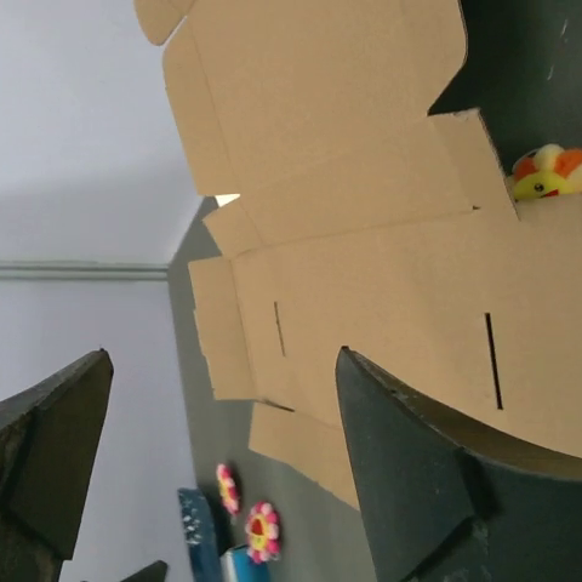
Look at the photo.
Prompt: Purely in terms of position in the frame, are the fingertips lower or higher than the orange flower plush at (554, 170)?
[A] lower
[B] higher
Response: A

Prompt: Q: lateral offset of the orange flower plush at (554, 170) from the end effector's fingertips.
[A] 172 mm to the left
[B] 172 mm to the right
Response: B

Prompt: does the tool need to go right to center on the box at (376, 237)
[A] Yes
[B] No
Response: A

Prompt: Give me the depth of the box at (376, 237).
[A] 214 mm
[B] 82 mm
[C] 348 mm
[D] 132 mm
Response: C

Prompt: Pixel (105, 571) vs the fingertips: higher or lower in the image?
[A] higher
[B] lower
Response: B

